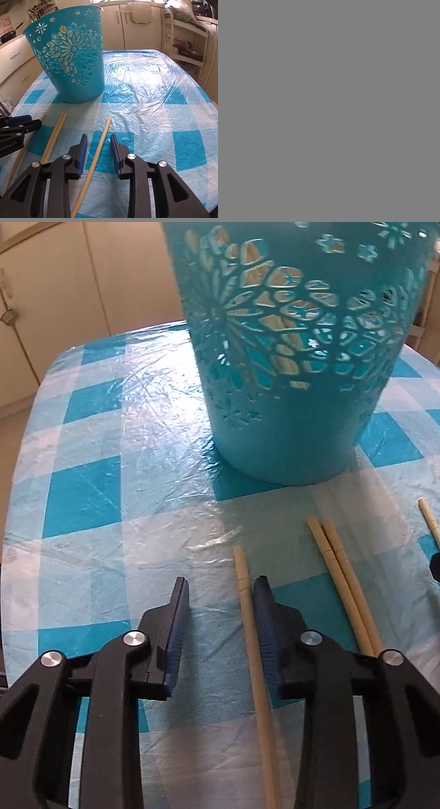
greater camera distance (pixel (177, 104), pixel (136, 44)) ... Pixel (136, 44).
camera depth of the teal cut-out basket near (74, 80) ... 5.8 inches.
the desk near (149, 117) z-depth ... 5.8 inches.
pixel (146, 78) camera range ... 8.6 inches.
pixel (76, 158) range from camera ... 2.9 inches.
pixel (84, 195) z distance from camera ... 3.1 inches.
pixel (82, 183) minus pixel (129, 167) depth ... 0.9 inches.
